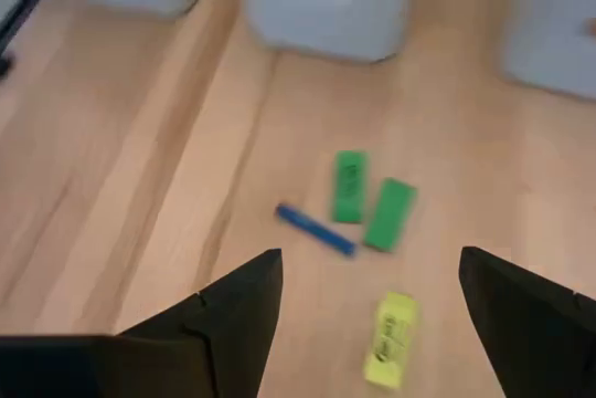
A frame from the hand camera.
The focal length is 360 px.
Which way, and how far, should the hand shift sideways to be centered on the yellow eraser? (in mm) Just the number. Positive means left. -16
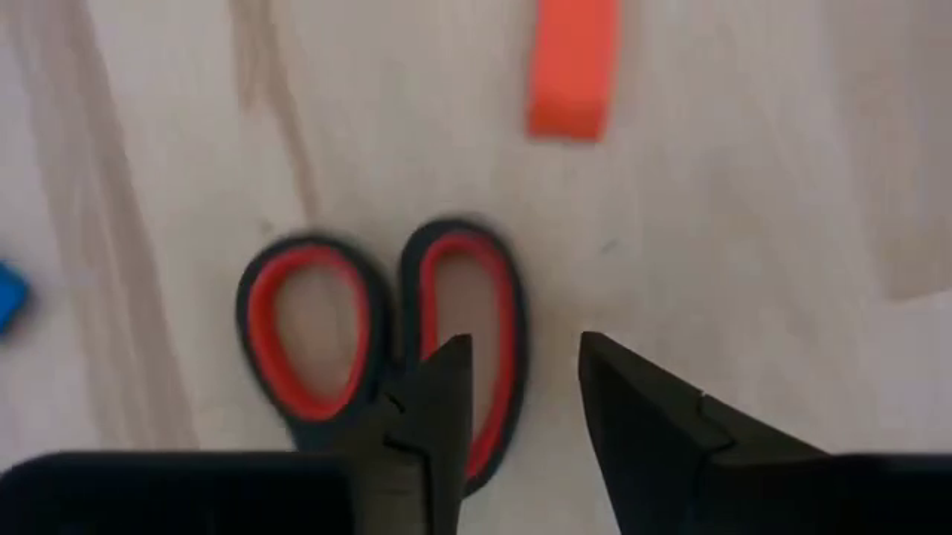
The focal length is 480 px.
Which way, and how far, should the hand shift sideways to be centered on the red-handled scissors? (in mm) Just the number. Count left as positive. 51
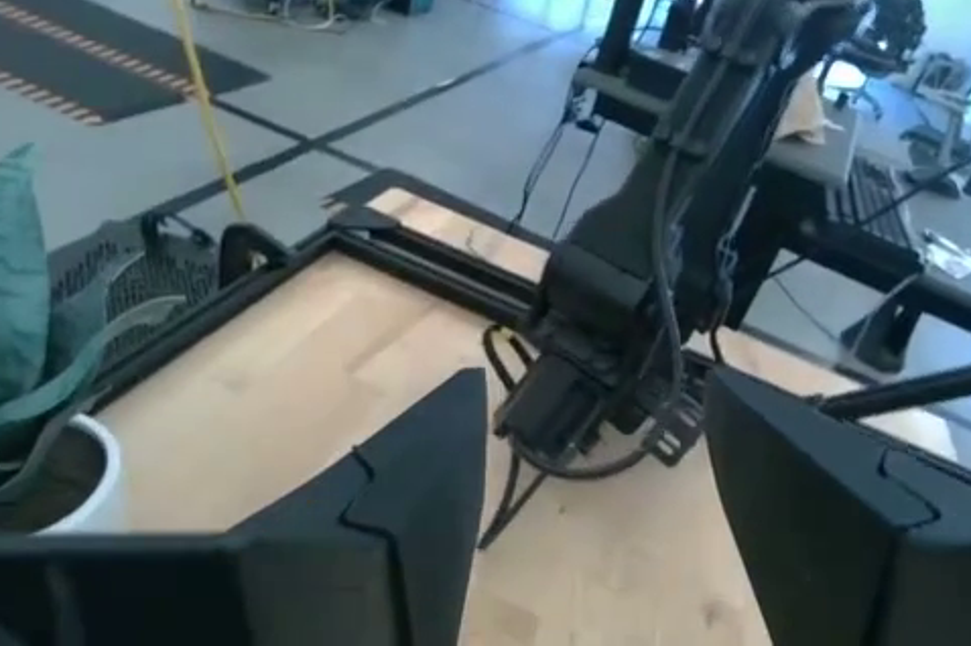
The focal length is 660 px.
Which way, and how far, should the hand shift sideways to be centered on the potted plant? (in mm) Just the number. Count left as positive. 264
